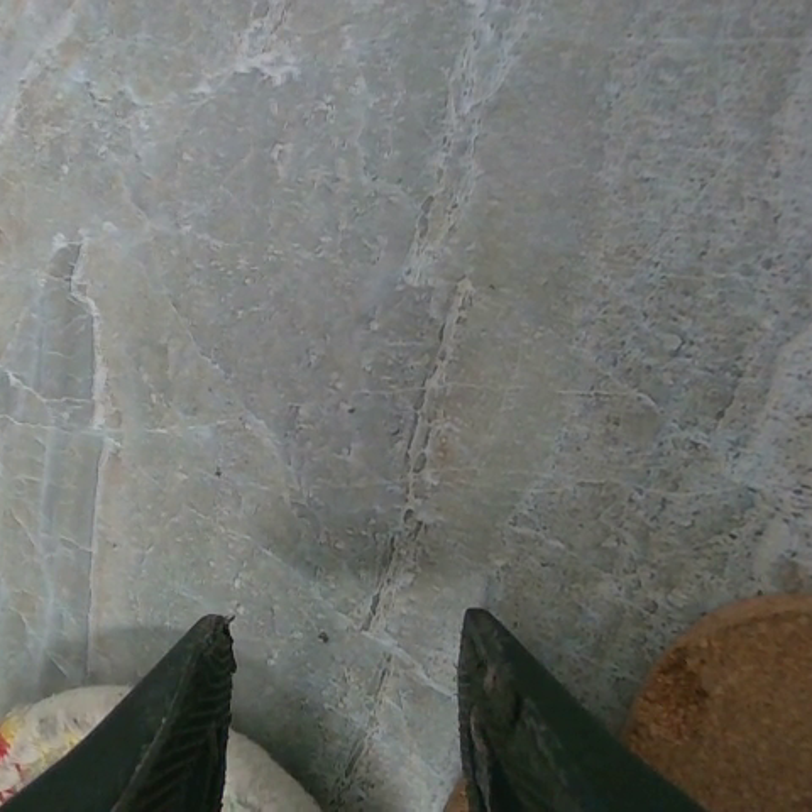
Toward which side of the image, left or right, must the scuffed coaster located at 38,735 move to be horizontally centred?
right

down or up in the image to bring the gripper closer to the scuffed coaster located at 38,735?
down

